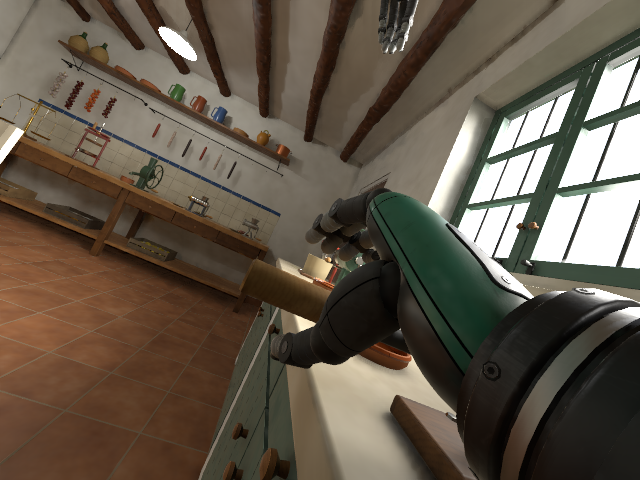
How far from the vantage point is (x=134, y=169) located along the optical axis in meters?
3.421

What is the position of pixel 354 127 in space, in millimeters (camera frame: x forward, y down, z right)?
(3107, -1353, 415)

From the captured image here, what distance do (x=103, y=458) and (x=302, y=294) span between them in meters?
1.303

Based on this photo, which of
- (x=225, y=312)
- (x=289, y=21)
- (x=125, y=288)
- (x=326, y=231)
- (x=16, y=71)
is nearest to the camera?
(x=326, y=231)

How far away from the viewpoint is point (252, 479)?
0.409m

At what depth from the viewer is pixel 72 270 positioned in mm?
2252

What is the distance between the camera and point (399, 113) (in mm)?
2522

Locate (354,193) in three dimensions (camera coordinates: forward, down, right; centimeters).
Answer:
(363.9, -65.5, 48.6)

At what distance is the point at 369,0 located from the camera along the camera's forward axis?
5.374 feet

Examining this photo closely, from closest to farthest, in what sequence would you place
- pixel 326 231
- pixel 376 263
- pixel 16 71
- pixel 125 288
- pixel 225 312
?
pixel 376 263, pixel 326 231, pixel 125 288, pixel 225 312, pixel 16 71

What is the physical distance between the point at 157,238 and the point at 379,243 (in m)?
4.023

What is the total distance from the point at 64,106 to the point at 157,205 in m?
1.963

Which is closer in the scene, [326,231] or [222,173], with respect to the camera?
[326,231]

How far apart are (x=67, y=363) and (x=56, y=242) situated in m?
2.170

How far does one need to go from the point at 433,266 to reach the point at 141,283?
3208 mm

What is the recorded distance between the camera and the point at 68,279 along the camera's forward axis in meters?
2.070

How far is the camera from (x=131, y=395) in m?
1.254

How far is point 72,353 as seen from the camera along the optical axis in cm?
134.5

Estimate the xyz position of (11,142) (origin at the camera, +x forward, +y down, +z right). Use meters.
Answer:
(1.204, -0.454, -1.437)

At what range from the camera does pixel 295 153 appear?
3800 millimetres

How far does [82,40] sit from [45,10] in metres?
0.731

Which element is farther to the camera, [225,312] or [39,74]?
[39,74]

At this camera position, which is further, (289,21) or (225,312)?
(225,312)
